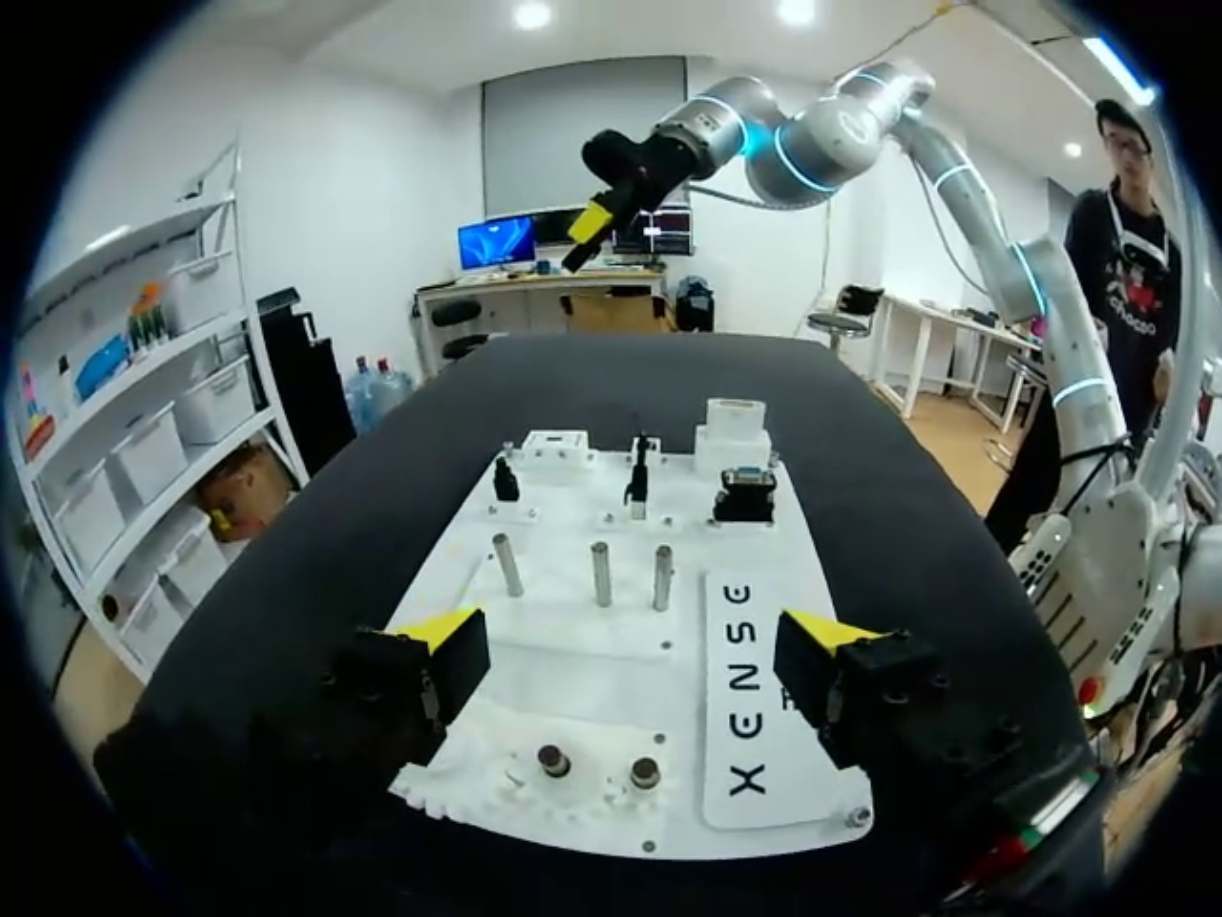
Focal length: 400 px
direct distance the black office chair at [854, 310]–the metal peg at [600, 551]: 2230 mm
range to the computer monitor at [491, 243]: 2619 mm
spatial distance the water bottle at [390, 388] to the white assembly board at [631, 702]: 1968 mm
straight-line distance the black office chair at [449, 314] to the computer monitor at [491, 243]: 1054 mm
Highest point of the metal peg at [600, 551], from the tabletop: 49 mm
